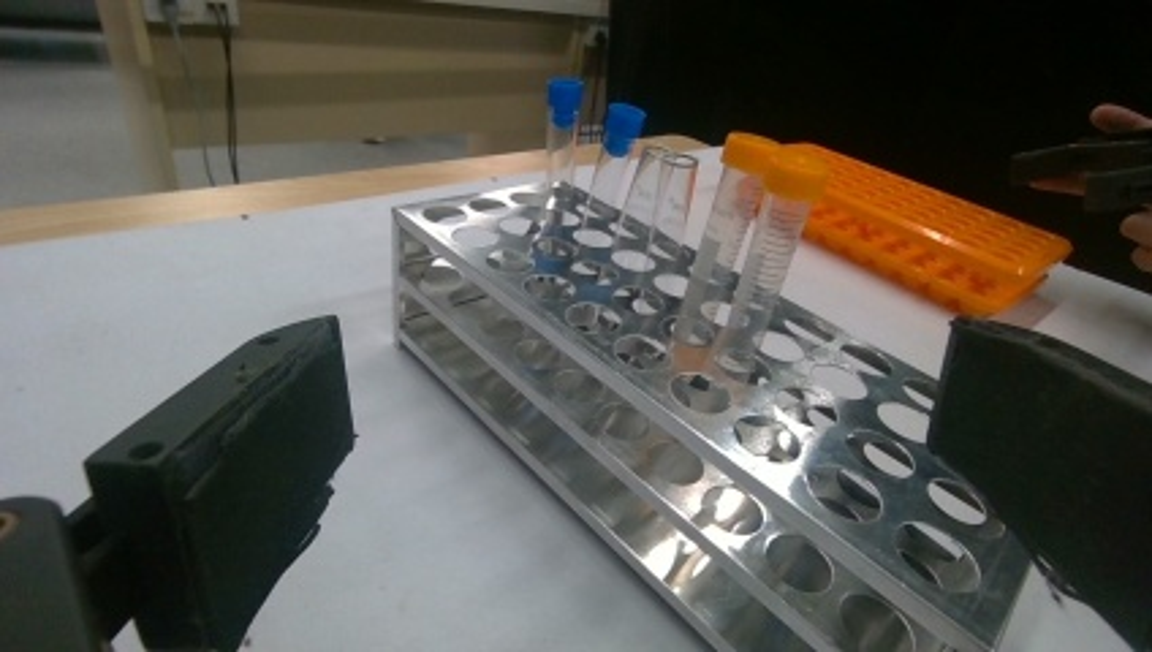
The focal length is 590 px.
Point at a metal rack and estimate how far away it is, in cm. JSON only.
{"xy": [762, 487], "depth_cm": 15.0}
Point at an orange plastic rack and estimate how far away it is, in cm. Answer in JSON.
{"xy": [955, 251], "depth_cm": 40.9}
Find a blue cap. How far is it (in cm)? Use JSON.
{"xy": [626, 115], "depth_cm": 25.0}
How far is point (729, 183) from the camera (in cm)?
22.4
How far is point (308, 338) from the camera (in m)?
0.08
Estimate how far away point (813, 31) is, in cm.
124.3
